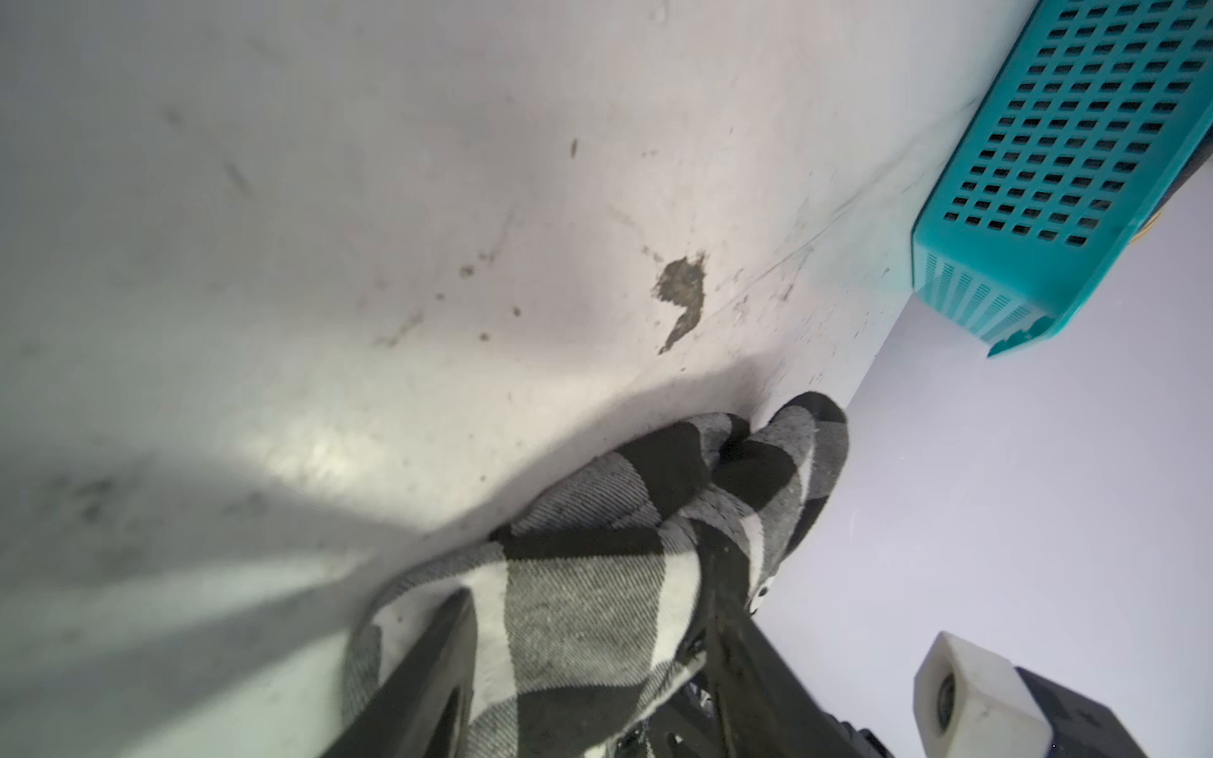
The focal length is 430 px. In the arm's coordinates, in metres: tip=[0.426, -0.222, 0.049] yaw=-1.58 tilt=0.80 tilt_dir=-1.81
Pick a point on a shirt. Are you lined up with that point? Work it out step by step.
Shirt: at (591, 591)
Spot straight below the gripper: (554, 576)
Error right in the image ≈ 0.006 m
Error up in the image ≈ -0.008 m
Image right, in the arm's axes = (cos(yaw), sin(yaw)) = (cos(-1.58), sin(-1.58)) = (-0.009, -1.000)
Image up, in the arm's axes = (-sin(yaw), cos(yaw)) = (1.000, -0.009)
Move = error right × image right + error up × image up = 0.006 × (-0.009, -1.000) + (-0.008) × (1.000, -0.009) = (-0.008, -0.006) m
Goal = tip + move = (0.426, -0.222) + (-0.008, -0.006) = (0.418, -0.228) m
Length of the move = √((-0.008)² + (-0.006)²) = 0.010 m
Lined up (within 0.02 m)? 0.010 < 0.02, so yes
